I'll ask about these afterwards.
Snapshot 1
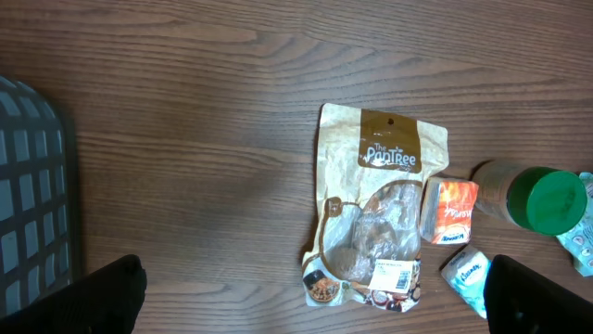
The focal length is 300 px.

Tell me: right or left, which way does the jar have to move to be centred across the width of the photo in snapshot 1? Left.
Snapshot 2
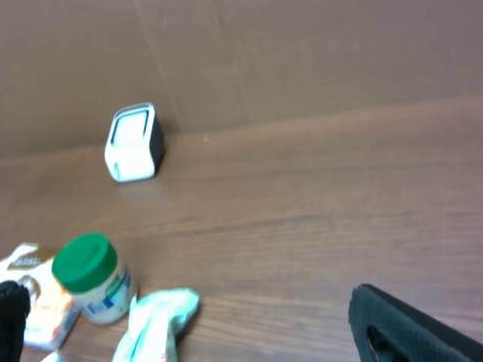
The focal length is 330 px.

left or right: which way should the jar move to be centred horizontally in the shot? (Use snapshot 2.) Right.
